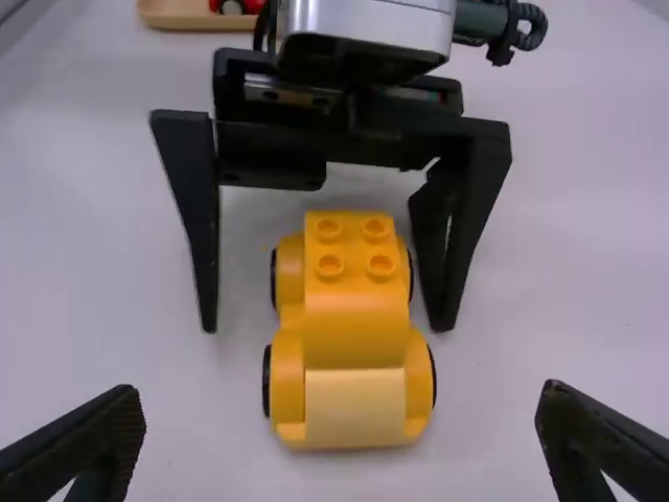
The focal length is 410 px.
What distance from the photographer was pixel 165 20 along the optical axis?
0.367 m

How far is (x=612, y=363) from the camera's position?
178mm

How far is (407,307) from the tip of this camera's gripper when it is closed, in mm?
46

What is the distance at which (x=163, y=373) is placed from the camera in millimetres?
165

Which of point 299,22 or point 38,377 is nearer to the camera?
point 299,22

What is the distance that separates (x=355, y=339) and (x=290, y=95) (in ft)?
0.302

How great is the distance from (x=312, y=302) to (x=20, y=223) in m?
0.184

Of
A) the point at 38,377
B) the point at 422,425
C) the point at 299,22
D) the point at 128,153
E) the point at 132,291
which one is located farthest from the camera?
the point at 128,153

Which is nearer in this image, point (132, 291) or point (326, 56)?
point (326, 56)

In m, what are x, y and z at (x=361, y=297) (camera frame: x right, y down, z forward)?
(0.008, 0.013, 0.132)

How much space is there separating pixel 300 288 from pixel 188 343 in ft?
0.190

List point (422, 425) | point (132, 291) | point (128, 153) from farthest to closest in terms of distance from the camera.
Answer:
point (128, 153), point (132, 291), point (422, 425)

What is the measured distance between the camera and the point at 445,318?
0.172m

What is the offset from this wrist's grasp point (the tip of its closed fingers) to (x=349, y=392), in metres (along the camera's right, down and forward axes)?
(0.004, 0.007, 0.032)

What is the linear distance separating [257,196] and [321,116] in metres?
0.085

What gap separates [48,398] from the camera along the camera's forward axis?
6.17 inches

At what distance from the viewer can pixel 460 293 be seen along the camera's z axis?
17.0cm

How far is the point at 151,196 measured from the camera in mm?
234

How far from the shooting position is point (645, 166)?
10.91 inches

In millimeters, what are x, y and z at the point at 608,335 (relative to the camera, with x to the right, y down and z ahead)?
(126, 37, 187)

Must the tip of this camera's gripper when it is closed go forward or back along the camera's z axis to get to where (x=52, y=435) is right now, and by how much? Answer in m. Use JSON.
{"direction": "back", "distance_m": 0.027}

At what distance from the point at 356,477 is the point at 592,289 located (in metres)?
0.149

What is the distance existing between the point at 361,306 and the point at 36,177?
224 mm

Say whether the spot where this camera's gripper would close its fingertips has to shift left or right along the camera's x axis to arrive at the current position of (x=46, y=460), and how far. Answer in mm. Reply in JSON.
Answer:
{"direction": "left", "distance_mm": 47}

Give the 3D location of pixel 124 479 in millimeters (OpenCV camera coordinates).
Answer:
(-45, 48, 87)

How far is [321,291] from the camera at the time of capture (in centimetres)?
13.2

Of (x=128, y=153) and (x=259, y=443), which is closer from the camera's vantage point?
(x=259, y=443)
